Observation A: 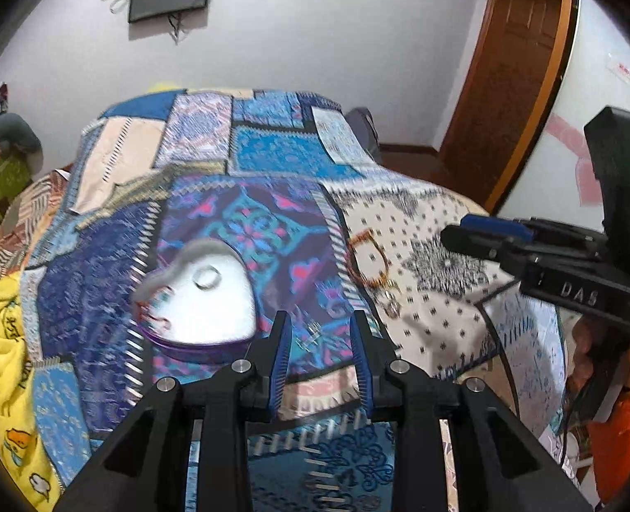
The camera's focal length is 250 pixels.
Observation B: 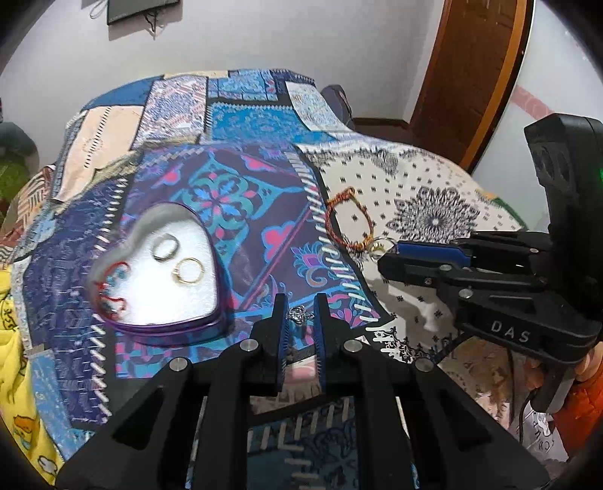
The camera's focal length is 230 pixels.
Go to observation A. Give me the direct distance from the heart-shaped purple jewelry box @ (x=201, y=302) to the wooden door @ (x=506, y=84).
2.119m
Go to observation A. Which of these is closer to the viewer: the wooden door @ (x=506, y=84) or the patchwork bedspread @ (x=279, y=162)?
the patchwork bedspread
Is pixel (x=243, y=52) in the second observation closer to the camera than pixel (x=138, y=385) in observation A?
nope
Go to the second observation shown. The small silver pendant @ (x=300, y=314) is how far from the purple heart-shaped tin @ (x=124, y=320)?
0.121m
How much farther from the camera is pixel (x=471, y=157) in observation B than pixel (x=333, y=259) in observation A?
0.623m
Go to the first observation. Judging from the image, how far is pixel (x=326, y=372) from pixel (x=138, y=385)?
0.147m
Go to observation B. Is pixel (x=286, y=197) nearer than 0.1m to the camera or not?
nope
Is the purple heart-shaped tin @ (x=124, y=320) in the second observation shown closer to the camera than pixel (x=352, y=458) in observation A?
yep
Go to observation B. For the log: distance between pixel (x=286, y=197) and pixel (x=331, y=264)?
0.073m
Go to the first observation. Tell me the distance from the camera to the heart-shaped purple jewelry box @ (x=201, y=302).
0.174m
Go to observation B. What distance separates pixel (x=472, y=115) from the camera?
1.188m
